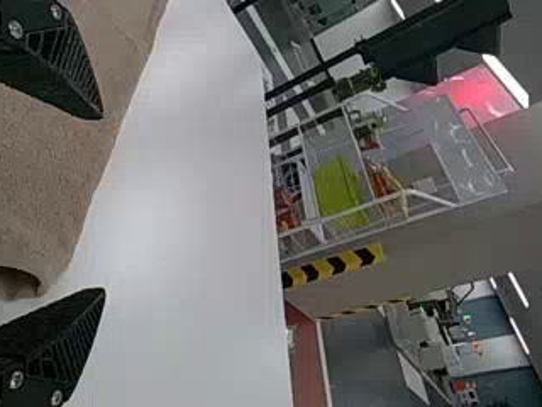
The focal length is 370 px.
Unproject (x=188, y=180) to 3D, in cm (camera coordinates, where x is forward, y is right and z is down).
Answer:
(51.8, -11.8, -3.3)

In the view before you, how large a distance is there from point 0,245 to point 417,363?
314.06 inches

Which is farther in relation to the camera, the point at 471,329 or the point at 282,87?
the point at 471,329

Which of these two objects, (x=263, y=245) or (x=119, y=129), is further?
(x=263, y=245)

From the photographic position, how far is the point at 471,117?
93.07 inches

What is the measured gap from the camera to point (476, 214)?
217.1 centimetres

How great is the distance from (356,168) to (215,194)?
57.74 inches

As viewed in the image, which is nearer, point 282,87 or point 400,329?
point 282,87

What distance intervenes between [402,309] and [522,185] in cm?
497.0

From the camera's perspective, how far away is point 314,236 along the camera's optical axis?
2401 millimetres

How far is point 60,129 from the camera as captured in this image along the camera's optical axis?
31.9 centimetres

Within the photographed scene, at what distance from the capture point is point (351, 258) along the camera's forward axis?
7.845ft

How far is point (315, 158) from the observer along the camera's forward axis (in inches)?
87.24

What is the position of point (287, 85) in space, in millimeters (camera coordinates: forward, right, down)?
(2434, 101, -777)

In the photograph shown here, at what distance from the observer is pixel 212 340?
0.437 meters

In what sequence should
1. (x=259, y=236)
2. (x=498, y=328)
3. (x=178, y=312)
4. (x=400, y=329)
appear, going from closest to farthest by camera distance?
(x=178, y=312) < (x=259, y=236) < (x=400, y=329) < (x=498, y=328)

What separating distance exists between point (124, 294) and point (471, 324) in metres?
11.993

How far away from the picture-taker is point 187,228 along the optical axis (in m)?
0.471

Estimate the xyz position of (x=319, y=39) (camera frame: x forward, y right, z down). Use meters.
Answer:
(10.799, 1.385, -4.776)

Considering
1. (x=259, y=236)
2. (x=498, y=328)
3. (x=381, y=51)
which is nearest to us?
(x=259, y=236)

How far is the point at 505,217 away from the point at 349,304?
1259 mm

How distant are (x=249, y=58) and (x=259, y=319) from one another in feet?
2.576

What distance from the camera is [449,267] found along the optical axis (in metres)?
2.539
